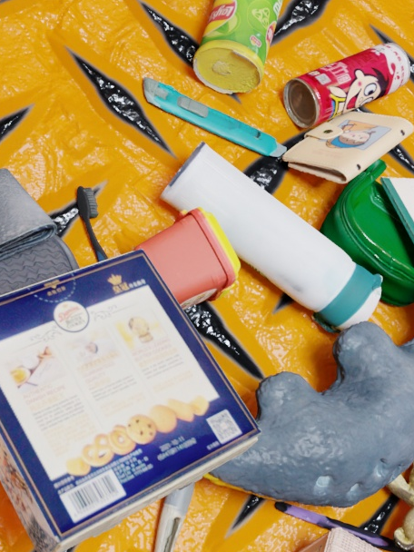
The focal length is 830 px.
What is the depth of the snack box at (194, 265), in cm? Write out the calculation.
Edge pixels: (169, 226), (217, 297)
Actual span across the view ≈ 7.5 cm
Span in pixels = √((217 - 169)² + (297 - 226)²) = 86 px
Depth = focal length × actual span / span in pixels = 830 × 7.5 / 86 = 72.4 cm
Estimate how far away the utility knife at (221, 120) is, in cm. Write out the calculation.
Edge pixels: (142, 86), (282, 154)
Actual span across the view ≈ 15.6 cm
Span in pixels = √((282 - 142)² + (154 - 86)²) = 156 px
Depth = focal length × actual span / span in pixels = 830 × 15.6 / 156 = 83.0 cm
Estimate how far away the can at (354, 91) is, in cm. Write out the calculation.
Edge pixels: (286, 110), (408, 57)
Actual span across the view ≈ 13.9 cm
Span in pixels = √((408 - 286)² + (110 - 57)²) = 133 px
Depth = focal length × actual span / span in pixels = 830 × 13.9 / 133 = 86.7 cm
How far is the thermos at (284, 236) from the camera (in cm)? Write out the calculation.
Edge pixels: (179, 170), (372, 316)
Actual span across the view ≈ 22.6 cm
Span in pixels = √((372 - 179)² + (316 - 170)²) = 242 px
Depth = focal length × actual span / span in pixels = 830 × 22.6 / 242 = 77.5 cm
